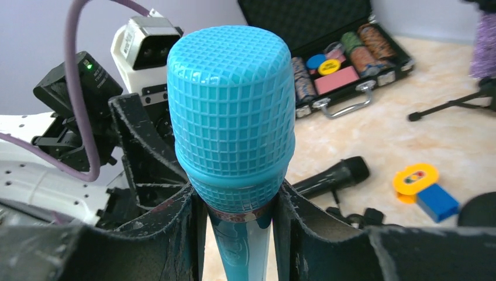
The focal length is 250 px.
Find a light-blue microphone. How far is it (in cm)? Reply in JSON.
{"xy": [231, 76], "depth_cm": 6.4}
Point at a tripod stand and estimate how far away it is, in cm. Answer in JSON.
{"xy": [481, 93], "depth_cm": 38.2}
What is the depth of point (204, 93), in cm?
6.5
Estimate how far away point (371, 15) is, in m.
0.638
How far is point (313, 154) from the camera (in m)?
0.522
